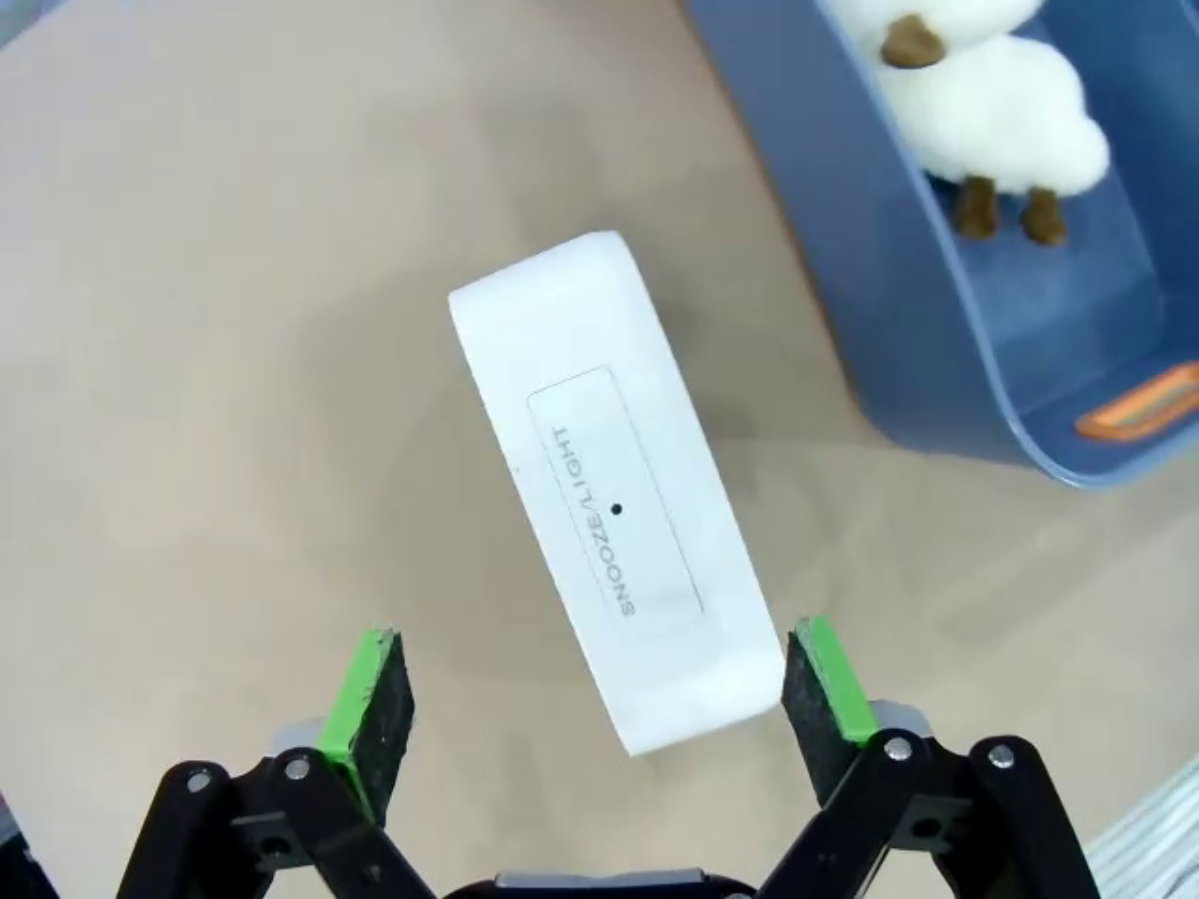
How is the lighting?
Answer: The scene is brightly lit, with soft shadows and some washed-out white surfaces.
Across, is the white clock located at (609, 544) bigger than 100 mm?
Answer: No
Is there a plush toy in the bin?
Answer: Yes, a fluffy white one.
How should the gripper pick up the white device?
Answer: Gently grip its long sides, avoiding the top button.
